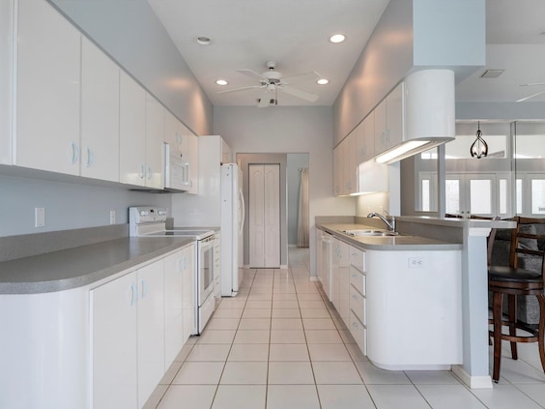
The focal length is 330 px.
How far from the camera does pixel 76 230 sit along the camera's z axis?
7.00 feet

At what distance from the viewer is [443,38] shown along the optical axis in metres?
2.33

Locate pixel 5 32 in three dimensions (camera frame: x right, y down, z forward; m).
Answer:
(-0.99, -0.64, 1.25)

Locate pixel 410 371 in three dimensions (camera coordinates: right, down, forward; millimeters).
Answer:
(981, 1191, 2379)

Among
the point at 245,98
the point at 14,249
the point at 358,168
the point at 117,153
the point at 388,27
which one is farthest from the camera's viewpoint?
the point at 245,98

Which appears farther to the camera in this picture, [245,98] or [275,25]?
[245,98]

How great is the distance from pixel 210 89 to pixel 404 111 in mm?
3156

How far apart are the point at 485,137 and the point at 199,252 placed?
5792 mm

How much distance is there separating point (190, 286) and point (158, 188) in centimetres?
90

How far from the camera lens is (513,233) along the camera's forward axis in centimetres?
248

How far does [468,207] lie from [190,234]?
5268 millimetres

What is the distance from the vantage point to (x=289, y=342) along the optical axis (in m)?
2.90

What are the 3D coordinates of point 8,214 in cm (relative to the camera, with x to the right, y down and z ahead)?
(-127, 5, 162)

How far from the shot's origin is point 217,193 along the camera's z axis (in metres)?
4.39

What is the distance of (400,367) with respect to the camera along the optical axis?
7.39ft

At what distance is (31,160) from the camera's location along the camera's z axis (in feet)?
4.51

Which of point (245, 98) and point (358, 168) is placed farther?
point (245, 98)

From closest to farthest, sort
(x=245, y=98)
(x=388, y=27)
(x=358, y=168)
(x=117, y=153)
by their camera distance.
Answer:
(x=117, y=153), (x=388, y=27), (x=358, y=168), (x=245, y=98)

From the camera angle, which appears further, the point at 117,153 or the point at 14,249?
the point at 117,153

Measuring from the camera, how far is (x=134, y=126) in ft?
7.96

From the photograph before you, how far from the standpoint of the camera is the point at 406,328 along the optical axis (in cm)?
223

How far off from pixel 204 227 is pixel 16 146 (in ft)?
9.94

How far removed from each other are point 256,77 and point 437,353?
359 centimetres
